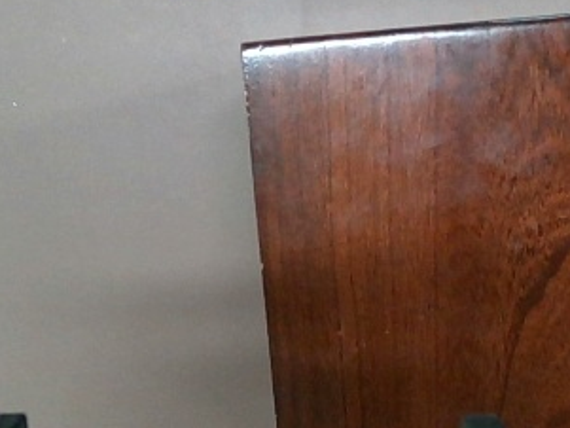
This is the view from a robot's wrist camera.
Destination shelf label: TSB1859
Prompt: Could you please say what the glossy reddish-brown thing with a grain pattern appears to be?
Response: A wooden panel or board

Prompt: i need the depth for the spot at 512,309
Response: 37.6 centimetres

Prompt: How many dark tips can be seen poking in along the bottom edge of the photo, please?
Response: Two

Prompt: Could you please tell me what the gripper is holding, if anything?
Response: Nothing visible

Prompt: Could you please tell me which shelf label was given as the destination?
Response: The destination shelf label is TSB1859.

